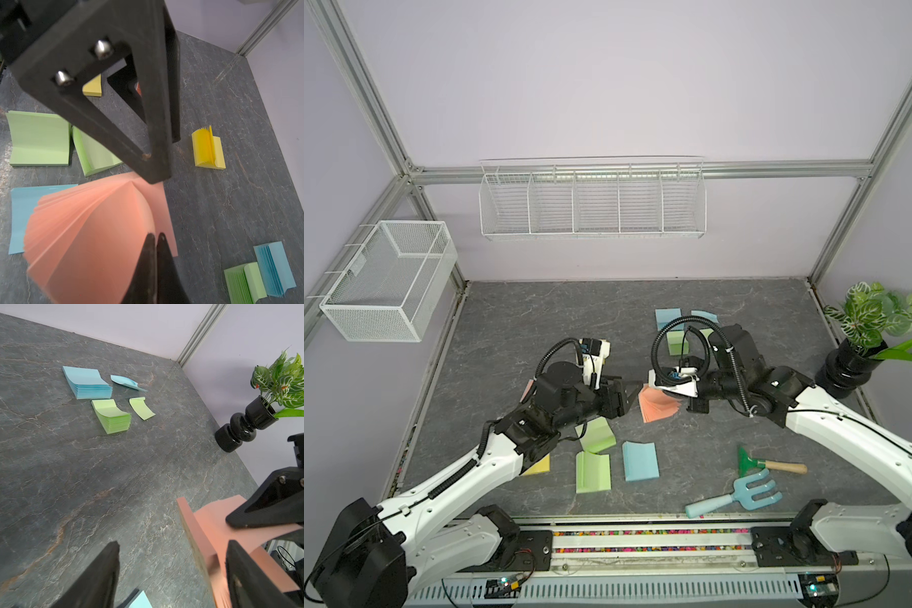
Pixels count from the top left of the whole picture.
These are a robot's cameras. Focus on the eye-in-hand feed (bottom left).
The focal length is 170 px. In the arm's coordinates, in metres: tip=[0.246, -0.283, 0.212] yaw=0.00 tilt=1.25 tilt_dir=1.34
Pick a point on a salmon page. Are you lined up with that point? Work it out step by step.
Salmon page: at (266, 530)
Spot straight below the gripper: (83, 583)
Offset right in the picture ≈ 0.047 m
Offset up in the picture ≈ 0.010 m
Picture right, in the arm's axes = (cos(yaw), sin(yaw)) = (cos(0.00), sin(0.00)) = (1.000, 0.000)
Picture up, in the arm's axes = (-sin(yaw), cos(yaw)) = (0.000, 1.000)
Move = offset right * picture right + offset up * picture up = 0.047 * (1.000, 0.000) + 0.010 * (0.000, 1.000) = (0.047, 0.010) m
Goal = tip + move = (0.246, -0.283) + (0.047, 0.010) = (0.293, -0.273) m
Distance to move = sqrt(0.047^2 + 0.010^2) = 0.048 m
Lined up (within 0.02 m)? 0.048 >= 0.02, so no
